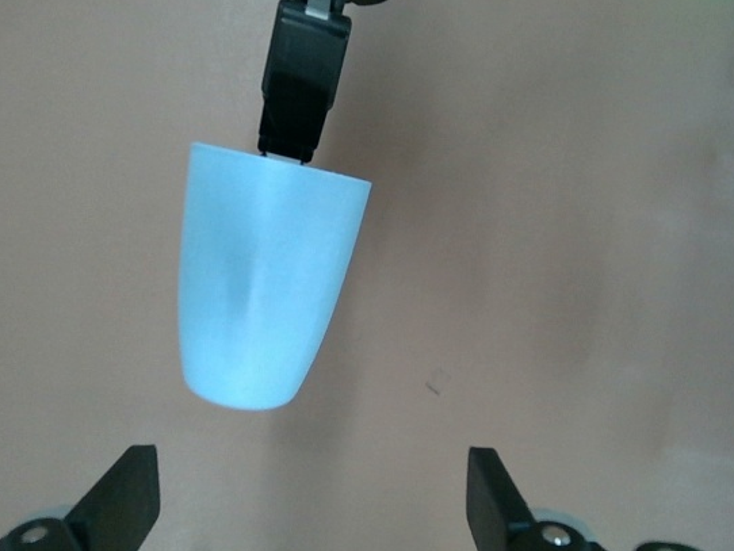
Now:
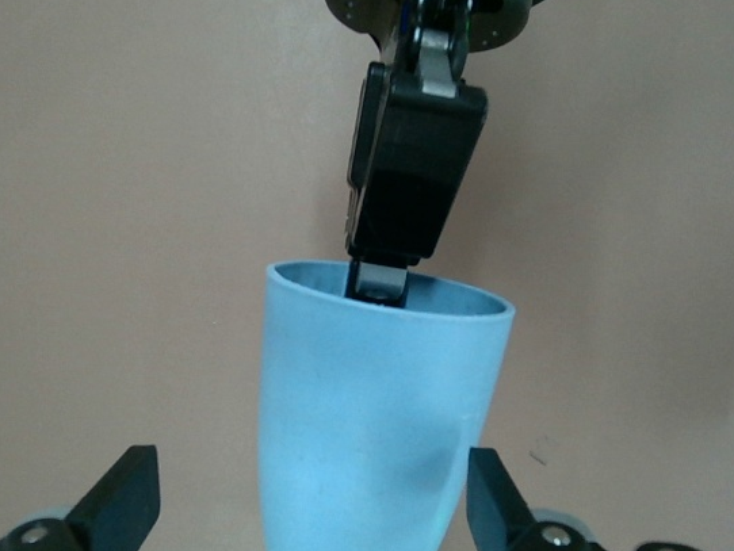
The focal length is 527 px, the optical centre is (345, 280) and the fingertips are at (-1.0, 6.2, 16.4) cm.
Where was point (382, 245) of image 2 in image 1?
[280, 136]
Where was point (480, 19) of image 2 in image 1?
out of view
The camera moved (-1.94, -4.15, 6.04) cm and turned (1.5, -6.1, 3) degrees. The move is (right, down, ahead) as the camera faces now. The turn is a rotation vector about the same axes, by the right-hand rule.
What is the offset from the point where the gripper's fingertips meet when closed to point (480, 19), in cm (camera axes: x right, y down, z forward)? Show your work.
Match in image 1: out of view, so can't triangulate
Depth: about 18.0 cm
Right of the camera = (x - centre x) * depth / focal length = (480 - 345) * 18.0 / 527 = 4.6 cm
Down from the camera = (y - centre y) * depth / focal length = (19 - 280) * 18.0 / 527 = -8.9 cm
From the fingertips = (right, down, depth) - fingertips = (4.6, -8.9, 18.0) - (-1.0, 6.2, 16.4) = (5.6, -15.1, 1.6) cm
Is that point where the fingertips would close? no
